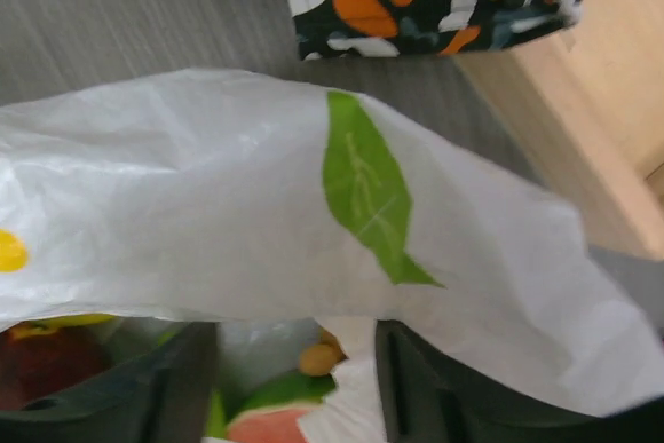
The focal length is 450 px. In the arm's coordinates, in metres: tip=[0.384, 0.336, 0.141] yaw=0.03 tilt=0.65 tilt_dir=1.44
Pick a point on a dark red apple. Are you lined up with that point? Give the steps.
Dark red apple: pixel (24, 364)
Where the gripper would land if it went straight down: (277, 255)
Offset right in the image ≈ -0.124 m
Offset up in the image ≈ -0.040 m
Image right, in the arm's axes = (cos(yaw), sin(yaw)) = (cos(0.03), sin(0.03)) = (1.000, 0.030)
Image up, in the arm's axes = (-sin(yaw), cos(yaw)) = (-0.030, 1.000)
Move = offset right · image right + offset up · image up = -0.124 · (1.000, 0.030) + (-0.040) · (-0.030, 1.000) = (-0.123, -0.044) m
Target = tip + move = (0.384, 0.336) + (-0.123, -0.044) = (0.261, 0.292) m
Length of the move = √((-0.123)² + (-0.044)²) = 0.131 m
Lined up (within 0.02 m)? 0.131 ≥ 0.02, so no
